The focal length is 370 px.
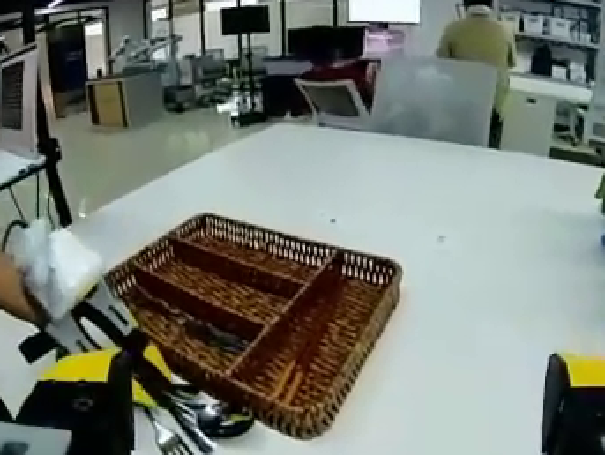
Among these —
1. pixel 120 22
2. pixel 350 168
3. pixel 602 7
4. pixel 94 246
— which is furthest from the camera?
pixel 120 22

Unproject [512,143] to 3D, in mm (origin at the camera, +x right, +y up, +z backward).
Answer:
(1609, 623, -2484)

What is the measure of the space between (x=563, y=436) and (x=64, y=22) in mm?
7461

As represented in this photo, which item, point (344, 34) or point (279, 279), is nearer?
point (279, 279)

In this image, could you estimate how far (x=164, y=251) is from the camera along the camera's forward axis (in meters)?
0.564

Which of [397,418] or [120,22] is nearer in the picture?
[397,418]

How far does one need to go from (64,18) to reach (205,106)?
11.061 feet

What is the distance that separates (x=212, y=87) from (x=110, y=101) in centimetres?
167.2

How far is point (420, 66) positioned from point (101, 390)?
1.370m

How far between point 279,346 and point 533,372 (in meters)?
0.296

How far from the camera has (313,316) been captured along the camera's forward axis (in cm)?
45.9

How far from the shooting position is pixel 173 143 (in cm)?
397.5

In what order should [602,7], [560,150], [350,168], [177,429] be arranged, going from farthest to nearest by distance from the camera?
[602,7] > [560,150] > [350,168] > [177,429]

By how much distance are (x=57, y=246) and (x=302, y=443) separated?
27.8cm

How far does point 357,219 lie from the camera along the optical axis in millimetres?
712

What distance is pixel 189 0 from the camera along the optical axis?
548.6cm

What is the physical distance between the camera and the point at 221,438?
304mm

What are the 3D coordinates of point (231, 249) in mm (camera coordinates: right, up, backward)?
(-115, -37, -602)

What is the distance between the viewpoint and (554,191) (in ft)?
2.651

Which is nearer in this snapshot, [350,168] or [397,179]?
[397,179]

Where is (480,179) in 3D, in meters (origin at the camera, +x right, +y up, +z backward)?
(0.468, 0.122, -0.896)

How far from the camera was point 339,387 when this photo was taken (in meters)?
0.323

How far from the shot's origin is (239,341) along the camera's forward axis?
422 millimetres
